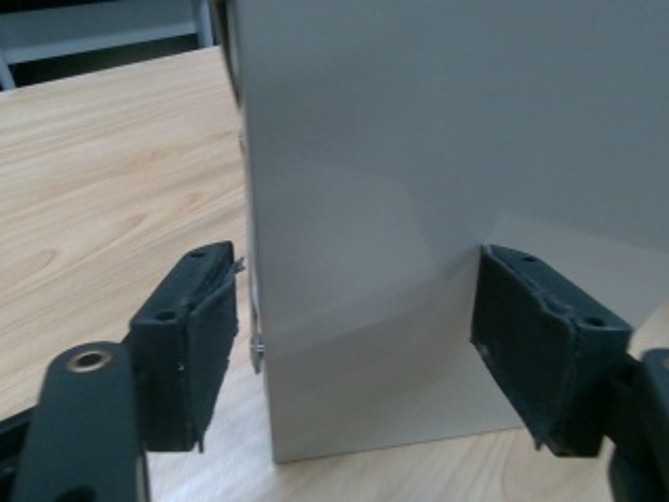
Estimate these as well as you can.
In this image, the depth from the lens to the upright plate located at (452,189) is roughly 88 millimeters.
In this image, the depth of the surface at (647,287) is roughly 136 millimeters.
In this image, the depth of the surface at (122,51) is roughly 1773 millimeters.
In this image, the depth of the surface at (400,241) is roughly 92 millimeters.
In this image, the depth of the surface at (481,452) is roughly 167 millimeters.
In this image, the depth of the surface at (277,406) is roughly 126 millimeters.
